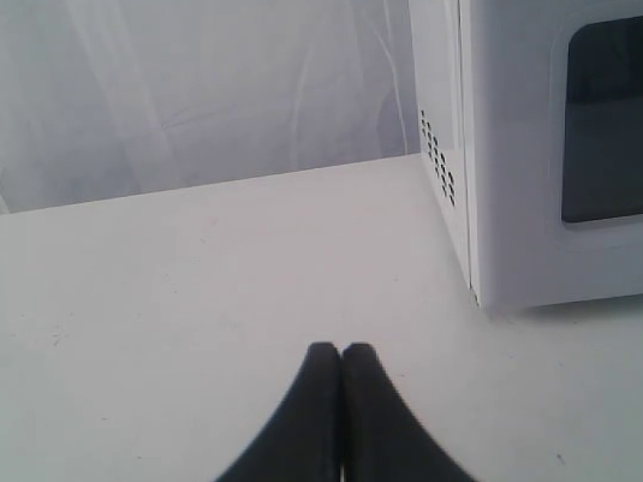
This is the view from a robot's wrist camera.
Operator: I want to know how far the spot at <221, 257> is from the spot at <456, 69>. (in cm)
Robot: About 27.8 centimeters.
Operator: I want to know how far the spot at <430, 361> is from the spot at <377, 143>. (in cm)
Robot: About 33.6 centimeters.
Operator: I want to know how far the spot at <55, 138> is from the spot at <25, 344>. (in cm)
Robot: About 28.6 centimeters.
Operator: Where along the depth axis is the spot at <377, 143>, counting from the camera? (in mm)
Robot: About 655 millimeters.
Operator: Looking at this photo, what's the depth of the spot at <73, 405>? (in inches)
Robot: About 16.0 inches.
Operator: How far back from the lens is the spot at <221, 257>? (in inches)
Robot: About 19.8 inches.
